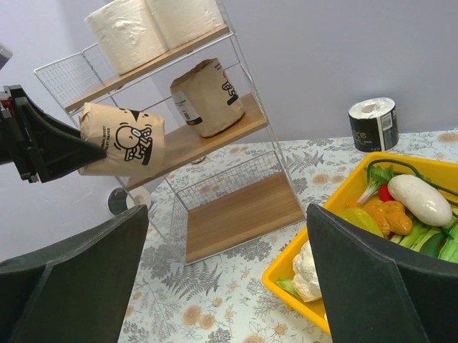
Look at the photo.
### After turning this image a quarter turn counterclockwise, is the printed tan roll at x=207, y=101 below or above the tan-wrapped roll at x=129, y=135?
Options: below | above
above

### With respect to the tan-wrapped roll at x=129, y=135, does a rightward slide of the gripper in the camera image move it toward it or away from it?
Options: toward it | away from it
away from it

